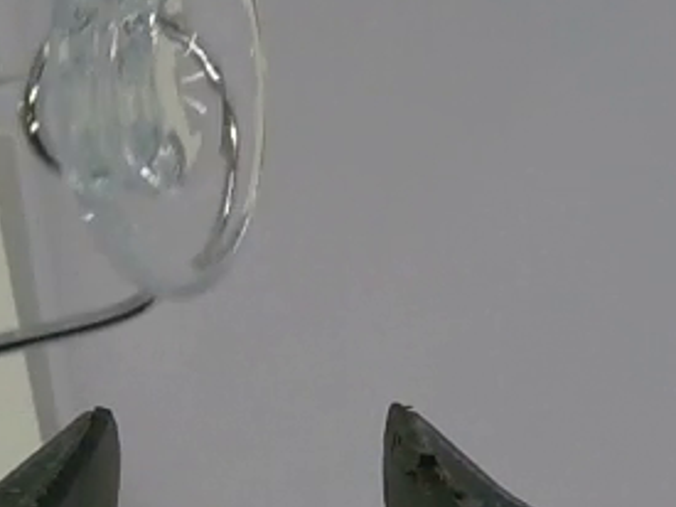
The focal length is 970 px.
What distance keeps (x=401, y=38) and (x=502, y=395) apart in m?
0.203

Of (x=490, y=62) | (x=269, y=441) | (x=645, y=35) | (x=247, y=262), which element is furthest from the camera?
(x=269, y=441)

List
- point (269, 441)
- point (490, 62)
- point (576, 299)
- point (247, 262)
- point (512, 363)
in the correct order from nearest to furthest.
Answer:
point (490, 62), point (576, 299), point (512, 363), point (247, 262), point (269, 441)

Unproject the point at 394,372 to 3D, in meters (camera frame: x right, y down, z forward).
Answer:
(0.033, 0.071, 0.569)

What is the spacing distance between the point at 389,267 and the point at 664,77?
0.177 metres

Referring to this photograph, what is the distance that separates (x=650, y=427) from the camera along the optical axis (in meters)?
0.504

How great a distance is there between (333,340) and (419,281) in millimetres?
76

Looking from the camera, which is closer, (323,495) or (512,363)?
(512,363)

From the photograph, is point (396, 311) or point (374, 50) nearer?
point (374, 50)

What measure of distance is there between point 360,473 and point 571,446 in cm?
14.8

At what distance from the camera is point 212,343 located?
24.66 inches

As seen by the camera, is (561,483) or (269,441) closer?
(561,483)

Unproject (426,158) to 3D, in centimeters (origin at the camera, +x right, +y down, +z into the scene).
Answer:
(4.4, -4.7, 49.4)

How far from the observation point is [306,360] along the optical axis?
59.6 cm

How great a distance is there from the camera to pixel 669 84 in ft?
1.390

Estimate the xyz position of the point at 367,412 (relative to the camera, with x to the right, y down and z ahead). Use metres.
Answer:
(0.018, 0.098, 0.592)

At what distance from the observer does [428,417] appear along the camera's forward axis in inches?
22.46

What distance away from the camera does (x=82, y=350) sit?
694 millimetres

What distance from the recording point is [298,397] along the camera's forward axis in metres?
0.614

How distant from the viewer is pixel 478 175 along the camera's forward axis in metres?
0.485

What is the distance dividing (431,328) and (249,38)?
18.6cm

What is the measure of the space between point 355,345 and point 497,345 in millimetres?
89

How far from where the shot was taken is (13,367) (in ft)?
2.168
